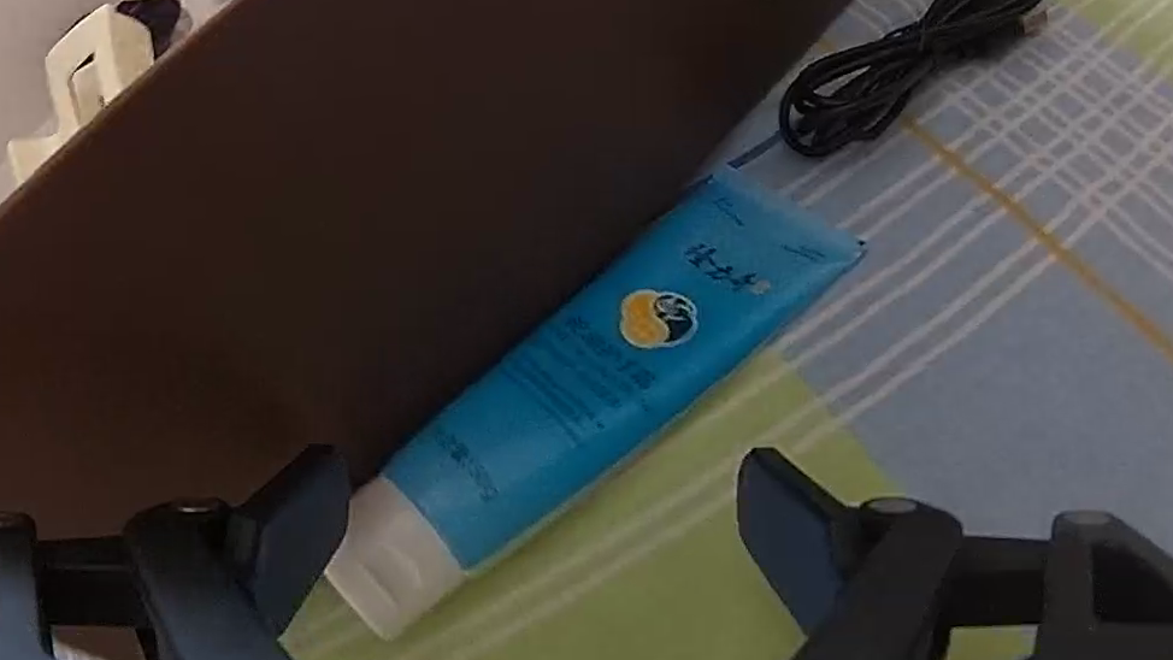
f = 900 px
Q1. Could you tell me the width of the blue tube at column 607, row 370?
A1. The blue tube at column 607, row 370: about 3 cm.

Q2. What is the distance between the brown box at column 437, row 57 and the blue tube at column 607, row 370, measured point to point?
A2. Approximately 8 cm.

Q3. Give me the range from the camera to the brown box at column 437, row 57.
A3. 14 cm.

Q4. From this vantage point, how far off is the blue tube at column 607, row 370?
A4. Estimated at 19 cm.

